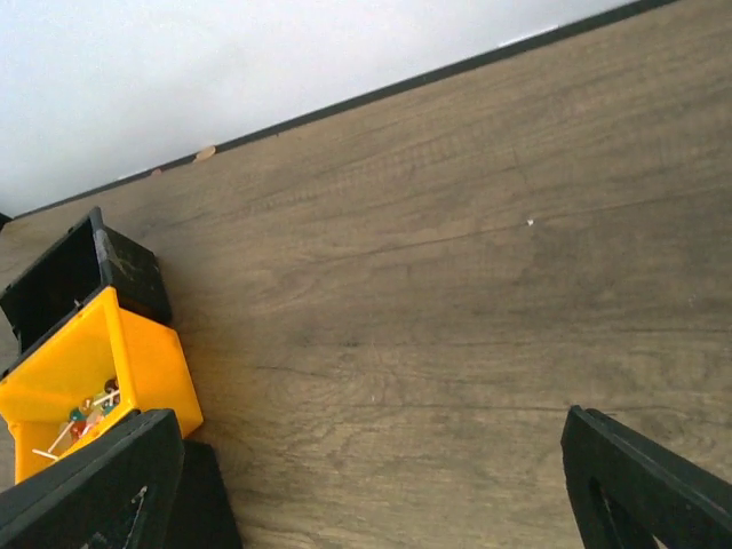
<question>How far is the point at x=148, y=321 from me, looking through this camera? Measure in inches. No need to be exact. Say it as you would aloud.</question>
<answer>Fifteen inches.</answer>
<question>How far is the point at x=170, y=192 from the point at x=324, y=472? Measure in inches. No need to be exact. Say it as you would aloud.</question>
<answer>Fifteen inches.</answer>
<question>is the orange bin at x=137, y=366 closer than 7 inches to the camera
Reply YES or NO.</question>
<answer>NO.</answer>
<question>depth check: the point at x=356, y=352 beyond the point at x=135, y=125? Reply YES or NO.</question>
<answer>NO.</answer>
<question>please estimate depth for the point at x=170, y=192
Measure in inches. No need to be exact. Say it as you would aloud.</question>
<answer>Twenty-one inches.</answer>
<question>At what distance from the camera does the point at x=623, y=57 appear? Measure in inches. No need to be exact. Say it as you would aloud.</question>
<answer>Thirteen inches.</answer>
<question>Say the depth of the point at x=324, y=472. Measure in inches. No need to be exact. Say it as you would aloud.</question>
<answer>Twelve inches.</answer>
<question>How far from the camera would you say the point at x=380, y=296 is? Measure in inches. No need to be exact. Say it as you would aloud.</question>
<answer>Thirteen inches.</answer>
